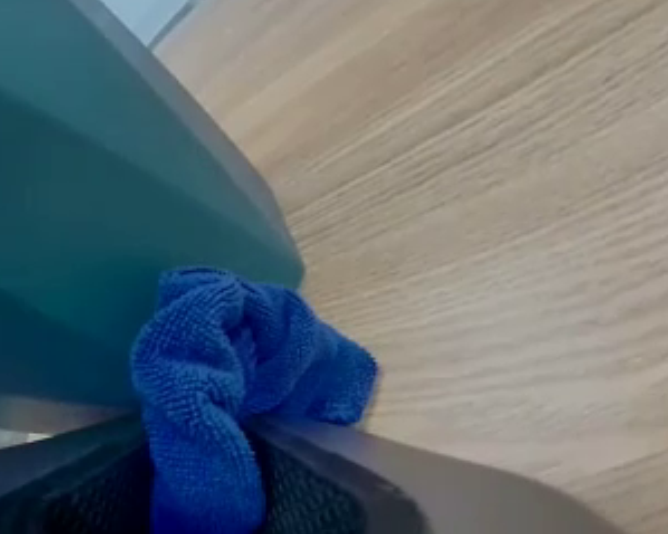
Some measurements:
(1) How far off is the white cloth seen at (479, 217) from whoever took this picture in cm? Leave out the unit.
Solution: White cloth not found.
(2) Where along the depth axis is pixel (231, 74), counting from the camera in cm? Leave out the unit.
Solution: 30.2
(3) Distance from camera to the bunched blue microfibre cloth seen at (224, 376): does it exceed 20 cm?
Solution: No.
